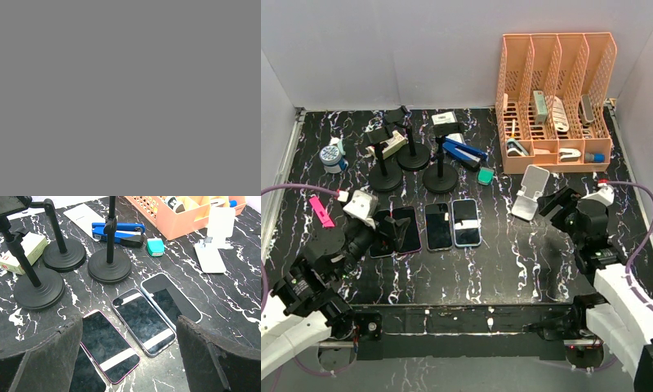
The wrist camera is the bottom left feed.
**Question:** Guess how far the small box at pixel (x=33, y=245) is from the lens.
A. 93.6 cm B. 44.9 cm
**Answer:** B.

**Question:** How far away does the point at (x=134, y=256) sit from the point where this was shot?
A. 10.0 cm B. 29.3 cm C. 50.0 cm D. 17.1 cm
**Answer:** C.

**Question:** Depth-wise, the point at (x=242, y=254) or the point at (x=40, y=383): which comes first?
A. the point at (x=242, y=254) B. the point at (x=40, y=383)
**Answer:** B.

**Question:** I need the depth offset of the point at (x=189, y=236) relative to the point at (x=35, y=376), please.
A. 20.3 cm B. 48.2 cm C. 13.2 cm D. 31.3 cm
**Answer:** B.

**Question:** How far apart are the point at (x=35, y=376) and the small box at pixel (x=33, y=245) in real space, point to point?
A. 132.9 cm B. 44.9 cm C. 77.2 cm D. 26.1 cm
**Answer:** B.

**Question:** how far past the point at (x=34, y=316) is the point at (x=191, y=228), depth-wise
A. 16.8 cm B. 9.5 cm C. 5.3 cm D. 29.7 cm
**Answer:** A.

